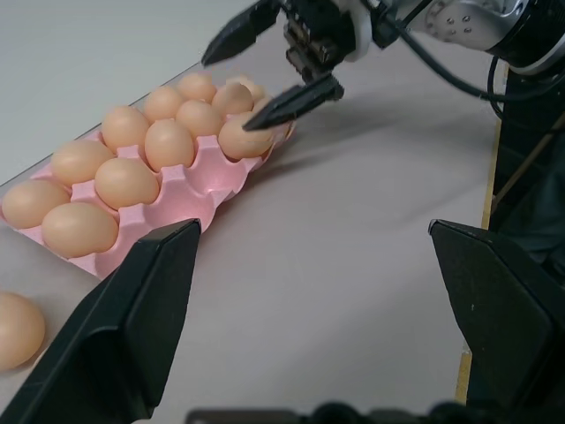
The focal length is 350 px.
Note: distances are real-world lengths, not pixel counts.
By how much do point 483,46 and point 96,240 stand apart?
0.338 meters

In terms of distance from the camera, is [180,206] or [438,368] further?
[180,206]

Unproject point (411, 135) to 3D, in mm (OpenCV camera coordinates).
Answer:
(144, -88, 388)

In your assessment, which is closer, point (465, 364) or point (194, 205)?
point (465, 364)

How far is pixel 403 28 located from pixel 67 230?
10.92 inches

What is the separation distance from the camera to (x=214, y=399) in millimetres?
200

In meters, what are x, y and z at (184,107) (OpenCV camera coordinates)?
(-0.085, -0.093, 0.300)

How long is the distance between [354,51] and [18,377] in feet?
1.032

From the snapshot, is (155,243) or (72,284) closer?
(155,243)

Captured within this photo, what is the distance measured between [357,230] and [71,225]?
8.26 inches

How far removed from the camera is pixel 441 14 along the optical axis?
0.273 meters

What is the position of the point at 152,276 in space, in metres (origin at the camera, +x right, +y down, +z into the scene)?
(-0.026, 0.012, 0.068)

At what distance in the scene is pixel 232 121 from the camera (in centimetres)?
28.8

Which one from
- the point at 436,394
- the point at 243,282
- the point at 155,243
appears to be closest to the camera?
the point at 155,243

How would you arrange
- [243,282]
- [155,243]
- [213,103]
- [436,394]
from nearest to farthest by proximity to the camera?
[155,243] < [436,394] < [243,282] < [213,103]

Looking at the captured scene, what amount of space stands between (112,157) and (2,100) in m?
0.209

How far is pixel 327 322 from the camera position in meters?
0.236

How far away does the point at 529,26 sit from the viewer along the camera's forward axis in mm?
273

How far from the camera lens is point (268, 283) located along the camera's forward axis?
25.2 cm

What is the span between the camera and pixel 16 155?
1.037 ft

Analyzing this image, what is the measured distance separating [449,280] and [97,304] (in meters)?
0.085

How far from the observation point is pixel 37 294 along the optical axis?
231mm

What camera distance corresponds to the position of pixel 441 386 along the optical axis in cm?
21.4
